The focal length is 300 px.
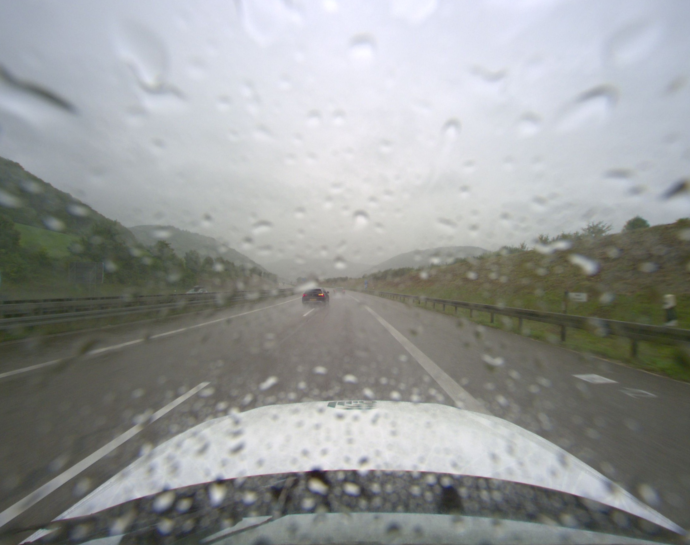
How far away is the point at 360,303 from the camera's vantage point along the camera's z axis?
76.7 metres

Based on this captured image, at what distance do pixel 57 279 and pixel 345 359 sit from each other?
47.9 m

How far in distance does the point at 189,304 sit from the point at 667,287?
2292 cm

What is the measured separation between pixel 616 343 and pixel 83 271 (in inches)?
1937

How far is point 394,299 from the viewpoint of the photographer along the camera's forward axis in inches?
1281

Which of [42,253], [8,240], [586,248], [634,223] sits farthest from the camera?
[42,253]

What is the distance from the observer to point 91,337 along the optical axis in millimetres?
12018

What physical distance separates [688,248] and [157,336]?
20060 mm

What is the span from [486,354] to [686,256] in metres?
11.4

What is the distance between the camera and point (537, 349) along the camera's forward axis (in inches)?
270

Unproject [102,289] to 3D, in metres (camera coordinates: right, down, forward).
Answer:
(-33.31, 2.40, 41.88)

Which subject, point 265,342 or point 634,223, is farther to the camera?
point 634,223

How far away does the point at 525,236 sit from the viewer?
27.4ft

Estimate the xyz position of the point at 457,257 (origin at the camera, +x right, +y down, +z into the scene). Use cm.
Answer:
(2009, -252, 5352)

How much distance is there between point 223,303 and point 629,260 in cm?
2621

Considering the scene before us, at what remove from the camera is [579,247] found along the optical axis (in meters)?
19.4

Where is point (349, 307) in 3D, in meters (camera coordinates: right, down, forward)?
(1.15, 8.97, 76.67)

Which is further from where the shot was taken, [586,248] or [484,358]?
[586,248]

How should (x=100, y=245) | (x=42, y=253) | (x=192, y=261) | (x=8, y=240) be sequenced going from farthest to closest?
(x=192, y=261)
(x=100, y=245)
(x=42, y=253)
(x=8, y=240)

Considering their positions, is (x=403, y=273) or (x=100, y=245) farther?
(x=403, y=273)

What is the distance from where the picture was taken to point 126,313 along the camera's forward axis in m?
13.9

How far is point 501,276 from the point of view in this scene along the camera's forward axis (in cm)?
2349

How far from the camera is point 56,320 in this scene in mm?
10625
